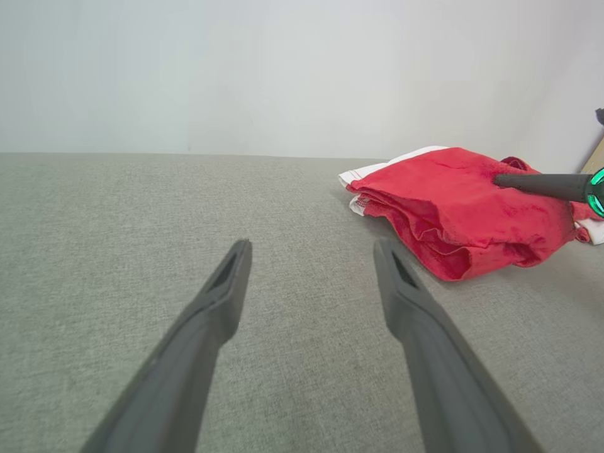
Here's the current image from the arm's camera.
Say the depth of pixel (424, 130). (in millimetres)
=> 754 mm
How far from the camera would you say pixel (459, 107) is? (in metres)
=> 0.751 m
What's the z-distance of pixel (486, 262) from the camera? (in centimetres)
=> 23.8 cm
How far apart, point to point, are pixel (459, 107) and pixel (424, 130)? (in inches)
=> 4.3 in
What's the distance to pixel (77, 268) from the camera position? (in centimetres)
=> 19.0 cm
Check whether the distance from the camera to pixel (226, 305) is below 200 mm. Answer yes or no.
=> yes
